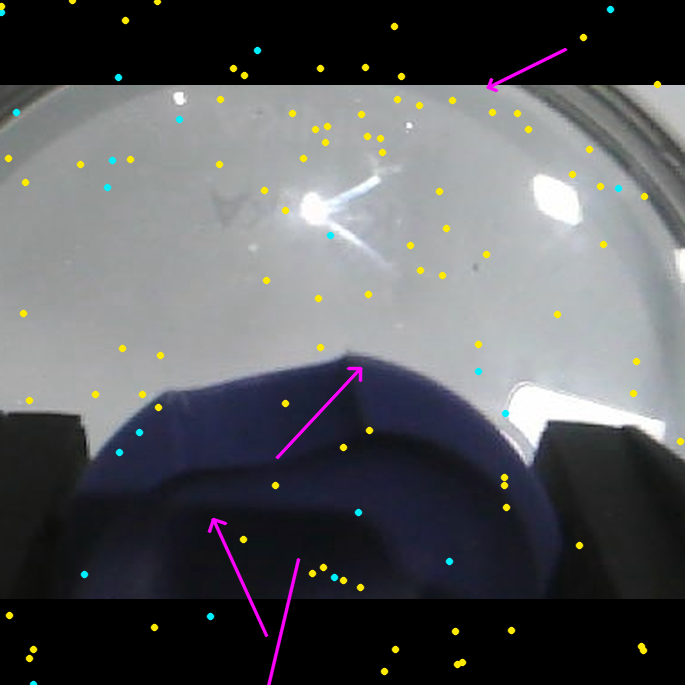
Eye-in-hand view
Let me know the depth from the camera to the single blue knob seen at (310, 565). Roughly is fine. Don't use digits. Nine centimetres.
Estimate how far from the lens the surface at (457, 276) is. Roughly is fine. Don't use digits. Seventeen centimetres.
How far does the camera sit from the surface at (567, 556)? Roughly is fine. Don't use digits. Ten centimetres.
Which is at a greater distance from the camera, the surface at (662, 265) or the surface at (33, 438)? The surface at (662, 265).
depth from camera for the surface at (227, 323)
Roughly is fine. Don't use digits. Seventeen centimetres.
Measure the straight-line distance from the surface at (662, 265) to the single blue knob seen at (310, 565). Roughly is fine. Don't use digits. Eleven centimetres.
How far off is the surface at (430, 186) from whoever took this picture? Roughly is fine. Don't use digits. Sixteen centimetres.
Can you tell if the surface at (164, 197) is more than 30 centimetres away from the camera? No.
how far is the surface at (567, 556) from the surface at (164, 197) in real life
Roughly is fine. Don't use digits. Ten centimetres.
